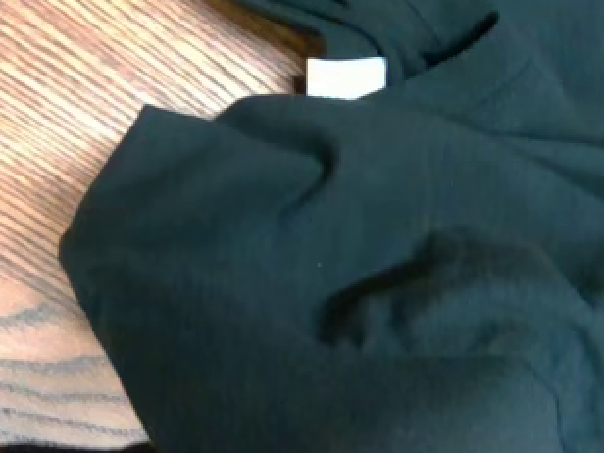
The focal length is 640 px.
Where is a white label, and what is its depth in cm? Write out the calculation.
Position in the image: (344, 77)
Endpoints: (304, 78), (387, 78)
Size in the image = 387 - 304 = 83 px
Real size ≈ 3.0 cm
Depth = focal length * real size / size in the image = 640 * 3.0 / 83 = 23.1 cm
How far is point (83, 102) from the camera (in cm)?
22.3
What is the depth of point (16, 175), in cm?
22.0
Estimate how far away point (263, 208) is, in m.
0.202
